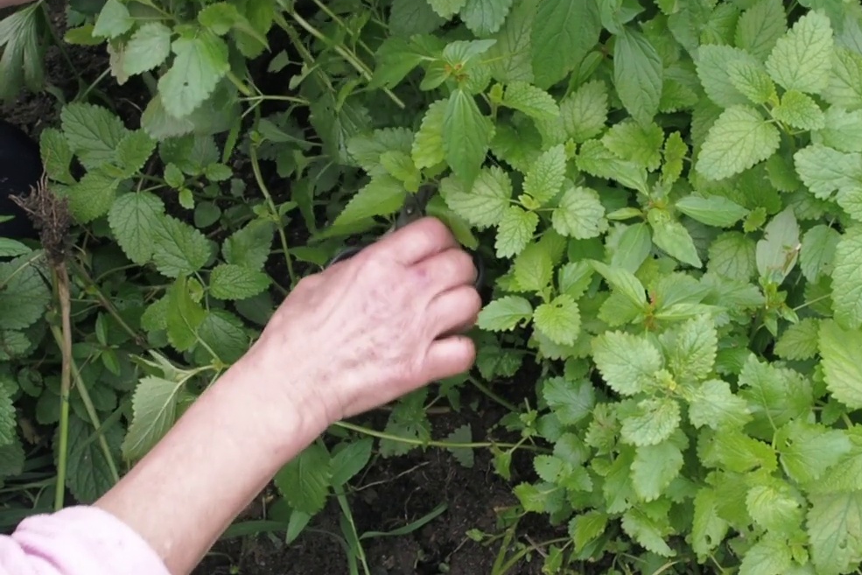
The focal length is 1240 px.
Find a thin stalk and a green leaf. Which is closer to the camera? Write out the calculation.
Thin stalk: at (65, 380), depth: about 65.0 cm
Green leaf: at (564, 31), depth: about 55.7 cm
Compare the depths: 55.7 < 65.0
Closer: green leaf
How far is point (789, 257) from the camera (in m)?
0.589
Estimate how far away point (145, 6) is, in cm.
56.4
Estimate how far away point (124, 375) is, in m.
0.696
